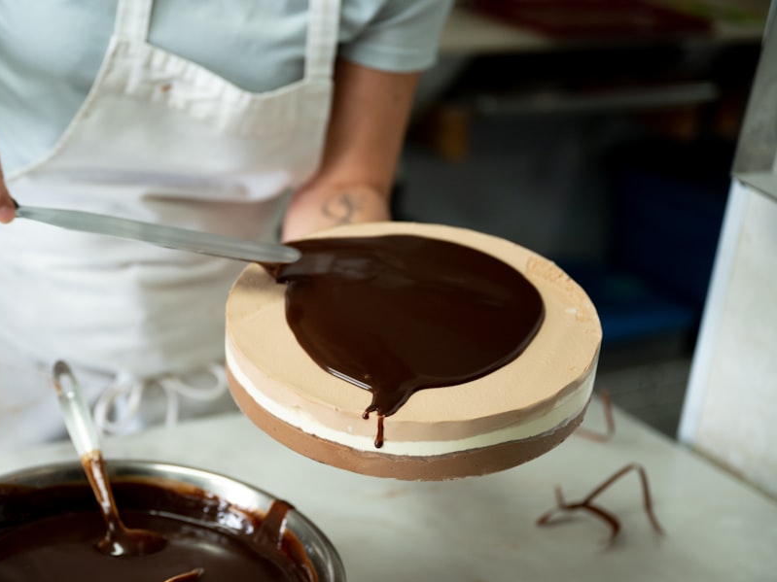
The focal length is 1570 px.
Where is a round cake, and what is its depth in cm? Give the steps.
Location: (418, 409)
Endpoints: (226, 345), (596, 359)
Apparent size = sqrt((596 - 226)**2 + (359 - 345)**2) = 370 px
Real size ~ 24.0 cm
Distance = focal length * real size / apparent size = 1570 * 24.0 / 370 = 101.8 cm
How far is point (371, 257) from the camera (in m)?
1.113
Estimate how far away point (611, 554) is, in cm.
116.4
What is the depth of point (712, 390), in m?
1.298
